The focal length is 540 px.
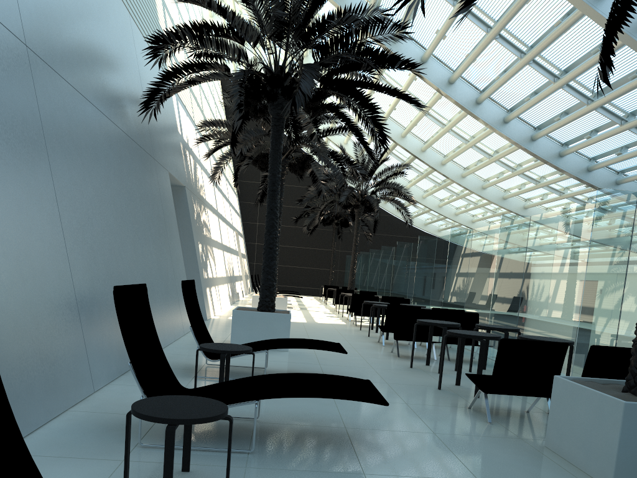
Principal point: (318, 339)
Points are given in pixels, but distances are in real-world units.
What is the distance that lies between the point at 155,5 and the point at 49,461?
12590 millimetres

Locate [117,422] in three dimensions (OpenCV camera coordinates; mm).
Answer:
(-1665, 683, 4502)

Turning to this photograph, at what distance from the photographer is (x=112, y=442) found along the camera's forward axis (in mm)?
4003

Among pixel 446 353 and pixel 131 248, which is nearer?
pixel 131 248

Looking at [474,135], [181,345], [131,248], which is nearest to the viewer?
[131,248]

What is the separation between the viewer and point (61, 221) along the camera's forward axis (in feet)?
17.1

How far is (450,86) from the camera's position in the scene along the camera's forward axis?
1521cm

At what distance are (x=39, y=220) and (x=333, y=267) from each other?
26.9 metres

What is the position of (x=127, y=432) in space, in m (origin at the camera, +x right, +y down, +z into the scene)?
(-1.12, 0.54, 3.17)

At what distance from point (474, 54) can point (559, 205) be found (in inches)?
387

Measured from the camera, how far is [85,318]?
17.9 ft

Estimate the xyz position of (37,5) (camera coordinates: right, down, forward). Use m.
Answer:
(-2.79, -3.33, 5.39)

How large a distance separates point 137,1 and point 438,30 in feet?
24.0

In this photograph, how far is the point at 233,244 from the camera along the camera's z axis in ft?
81.2

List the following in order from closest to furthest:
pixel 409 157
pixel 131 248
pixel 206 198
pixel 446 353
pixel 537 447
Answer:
pixel 537 447, pixel 131 248, pixel 446 353, pixel 206 198, pixel 409 157

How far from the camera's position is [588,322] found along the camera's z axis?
261 inches

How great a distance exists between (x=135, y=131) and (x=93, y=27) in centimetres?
172

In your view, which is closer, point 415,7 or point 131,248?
point 415,7

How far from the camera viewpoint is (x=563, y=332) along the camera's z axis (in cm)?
794

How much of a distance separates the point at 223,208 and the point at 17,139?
18.0 metres

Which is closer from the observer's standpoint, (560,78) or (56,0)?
(56,0)

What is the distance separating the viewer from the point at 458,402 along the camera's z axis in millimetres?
6382

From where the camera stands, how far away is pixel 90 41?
701cm
